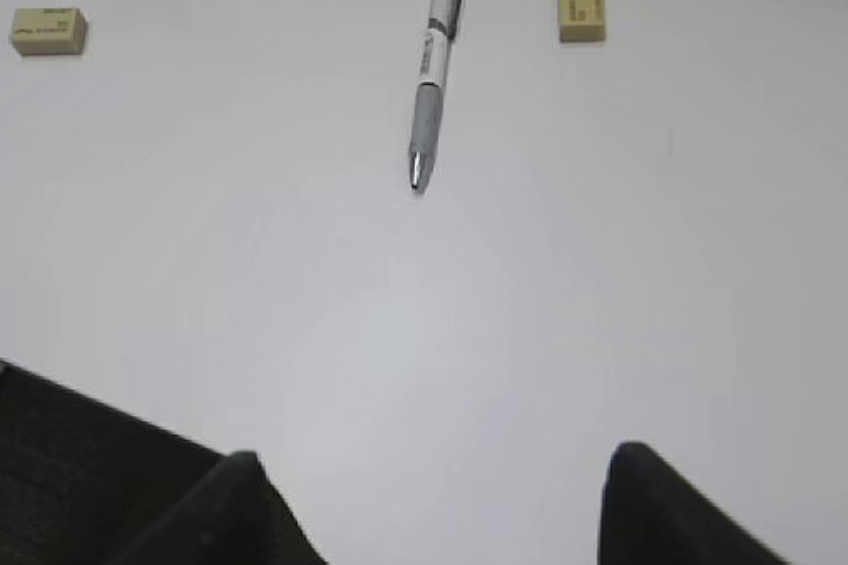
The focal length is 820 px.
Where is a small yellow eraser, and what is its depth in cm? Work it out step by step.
Location: (582, 9)
Endpoints: (559, 8), (604, 8)
Size in the image = 604 - 559 = 45 px
True size ≈ 2.2 cm
Depth = focal length * true size / size in the image = 820 * 2.2 / 45 = 40.1 cm
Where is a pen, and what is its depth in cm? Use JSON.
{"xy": [422, 144], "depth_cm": 37.9}
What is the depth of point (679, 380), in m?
0.338
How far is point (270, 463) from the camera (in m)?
0.335
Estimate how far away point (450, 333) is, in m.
0.352
